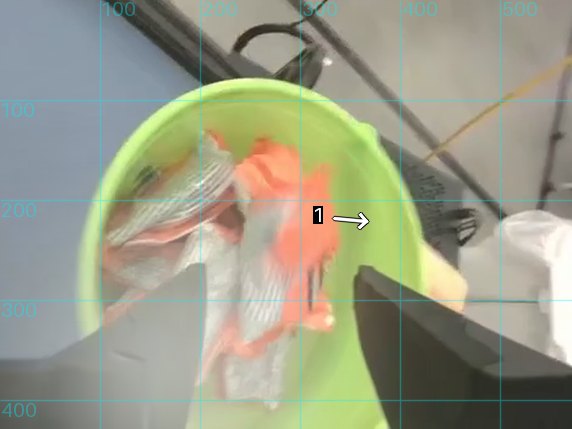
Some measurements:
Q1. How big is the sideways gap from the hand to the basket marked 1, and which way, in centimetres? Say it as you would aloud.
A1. five centimetres right

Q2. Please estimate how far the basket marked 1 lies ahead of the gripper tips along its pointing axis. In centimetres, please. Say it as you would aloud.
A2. eight centimetres

